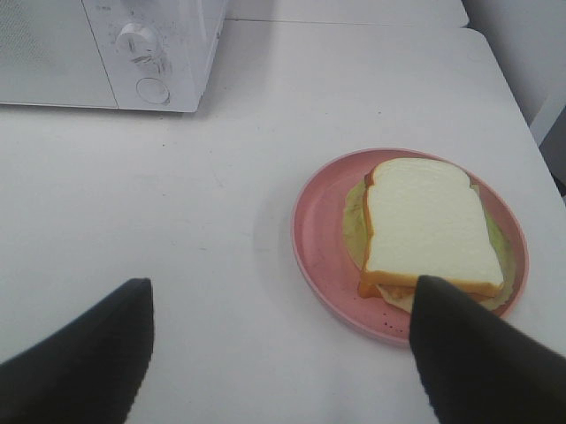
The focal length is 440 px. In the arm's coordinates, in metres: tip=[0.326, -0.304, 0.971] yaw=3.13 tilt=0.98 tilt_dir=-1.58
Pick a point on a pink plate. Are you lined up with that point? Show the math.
Pink plate: pixel (317, 238)
Spot straight below the gripper: below the image
Error right in the image ≈ 0.043 m
Error up in the image ≈ 0.168 m
Image right, in the arm's axes = (cos(yaw), sin(yaw)) = (cos(3.13), sin(3.13)) = (-1.000, 0.012)
Image up, in the arm's axes = (-sin(yaw), cos(yaw)) = (-0.012, -1.000)
Move = error right × image right + error up × image up = 0.043 × (-1.000, 0.012) + 0.168 × (-0.012, -1.000) = (-0.045, -0.167) m
Goal = tip + move = (0.326, -0.304) + (-0.045, -0.167) = (0.281, -0.471) m
Length of the move = √((-0.045)² + (-0.167)²) = 0.173 m
Lined up (within 0.02 m)? 0.173 ≥ 0.02, so no
